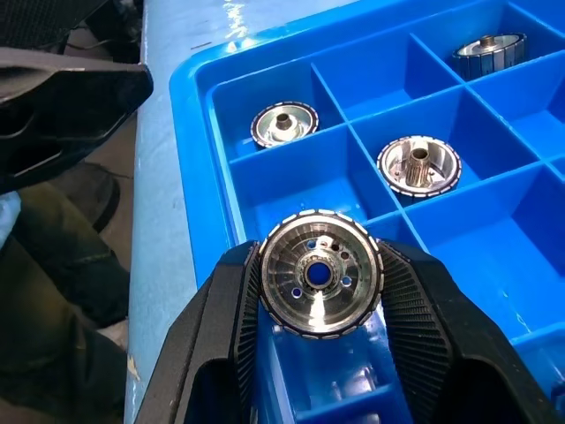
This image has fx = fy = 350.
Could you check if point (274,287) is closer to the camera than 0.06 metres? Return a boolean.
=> false
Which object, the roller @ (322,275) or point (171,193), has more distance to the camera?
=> Point (171,193).
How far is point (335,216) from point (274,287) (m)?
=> Approximately 0.026 metres.
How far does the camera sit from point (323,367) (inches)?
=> Maybe 5.1 inches.
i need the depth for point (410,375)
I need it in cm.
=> Somewhere near 7.6 centimetres.
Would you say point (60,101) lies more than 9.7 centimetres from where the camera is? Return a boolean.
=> false
